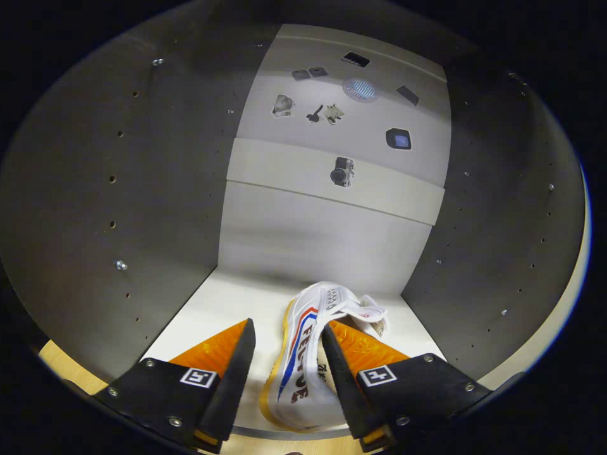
What is the Euclidean distance between the white shelf floor near (208,310) and the pale back panel near (322,234), in metres? No need to be exact.
=> Around 0.19m
Estimate the distance between the camera and the white shelf floor near (208,310). Use metres. No need to be exact.
=> Around 0.21m
Estimate depth: the pale back panel near (322,234). Use metres. No need to be exact.
=> Around 0.30m
